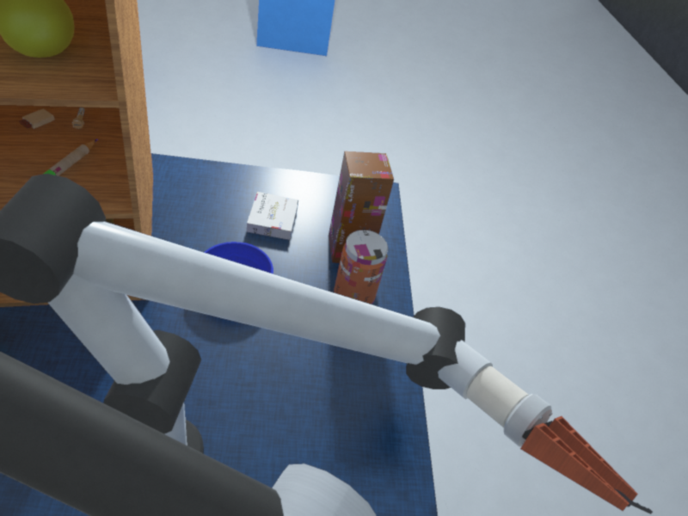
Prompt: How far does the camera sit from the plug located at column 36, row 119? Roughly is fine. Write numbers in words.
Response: eighty-nine centimetres

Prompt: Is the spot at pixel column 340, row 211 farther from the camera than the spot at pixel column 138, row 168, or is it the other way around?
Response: the spot at pixel column 340, row 211

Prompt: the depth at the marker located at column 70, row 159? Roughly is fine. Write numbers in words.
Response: eighty-three centimetres

